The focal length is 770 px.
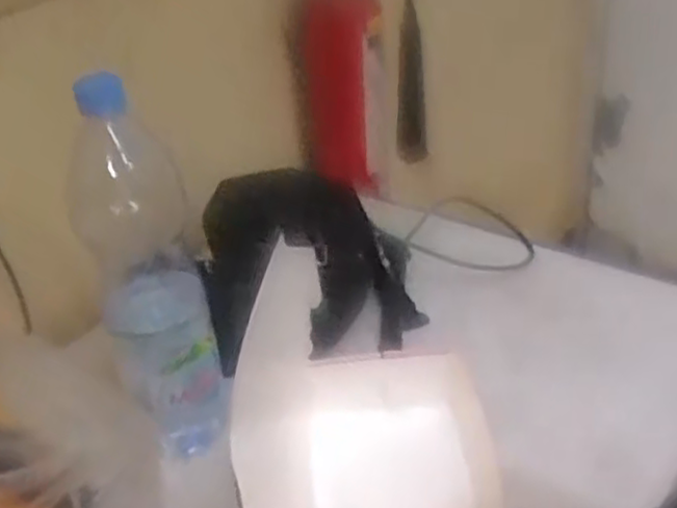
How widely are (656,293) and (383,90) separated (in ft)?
1.37

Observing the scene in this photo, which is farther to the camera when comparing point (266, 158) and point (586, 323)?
point (266, 158)

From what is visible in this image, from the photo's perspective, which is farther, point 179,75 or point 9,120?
point 179,75

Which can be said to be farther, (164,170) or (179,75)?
(179,75)

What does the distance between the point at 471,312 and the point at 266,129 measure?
423mm

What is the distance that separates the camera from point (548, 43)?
30.52 inches

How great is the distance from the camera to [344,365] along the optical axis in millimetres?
543

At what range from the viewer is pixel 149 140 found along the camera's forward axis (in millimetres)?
549

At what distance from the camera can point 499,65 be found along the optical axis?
830 millimetres

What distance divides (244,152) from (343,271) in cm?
37.8

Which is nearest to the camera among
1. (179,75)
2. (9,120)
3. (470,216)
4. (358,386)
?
(358,386)

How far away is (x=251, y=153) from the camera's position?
108.9 cm

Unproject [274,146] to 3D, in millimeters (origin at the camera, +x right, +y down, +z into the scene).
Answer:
(-90, -150, 1081)

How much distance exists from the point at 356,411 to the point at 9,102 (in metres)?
0.44

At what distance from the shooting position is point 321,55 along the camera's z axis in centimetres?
95.8

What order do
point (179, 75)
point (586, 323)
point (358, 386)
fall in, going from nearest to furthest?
point (358, 386) → point (586, 323) → point (179, 75)

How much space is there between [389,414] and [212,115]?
2.053 feet

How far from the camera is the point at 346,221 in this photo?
773 millimetres

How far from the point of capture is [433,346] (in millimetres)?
800

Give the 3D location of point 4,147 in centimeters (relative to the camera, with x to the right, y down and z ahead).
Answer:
(-30.5, -9.8, 71.9)

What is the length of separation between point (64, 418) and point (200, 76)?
1.880 feet

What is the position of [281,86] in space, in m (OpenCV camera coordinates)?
(-0.074, -0.218, 1.010)

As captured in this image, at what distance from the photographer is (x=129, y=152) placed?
553mm
